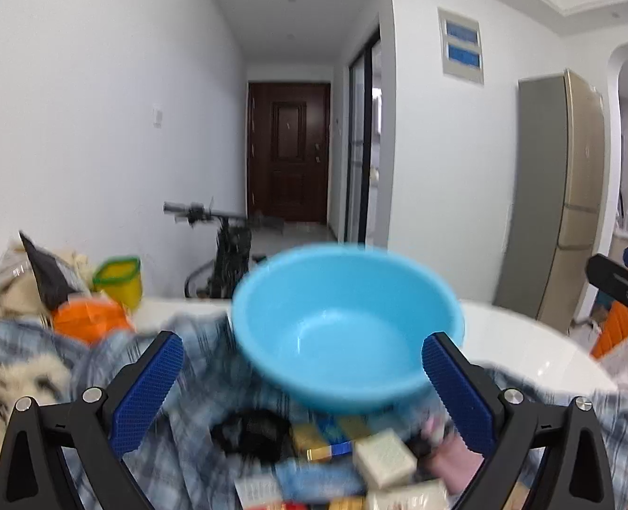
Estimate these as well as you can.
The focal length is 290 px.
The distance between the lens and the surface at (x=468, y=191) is one hundred sixty-four centimetres.
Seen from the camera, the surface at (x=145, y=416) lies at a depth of seven centimetres.
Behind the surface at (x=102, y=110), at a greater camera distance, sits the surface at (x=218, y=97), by one hundred forty-eight centimetres.
